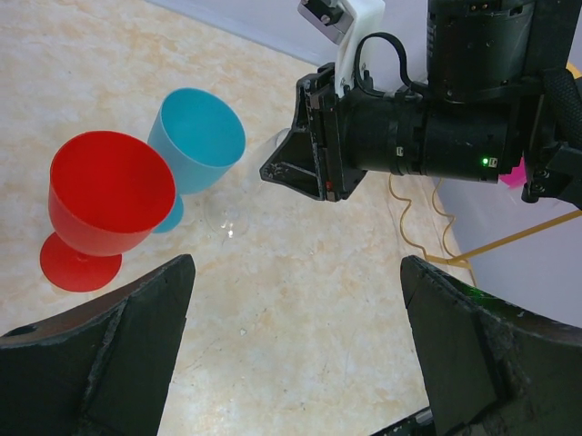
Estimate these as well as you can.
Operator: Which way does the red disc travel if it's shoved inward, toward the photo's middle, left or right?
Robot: right
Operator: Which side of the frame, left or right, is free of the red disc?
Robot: right
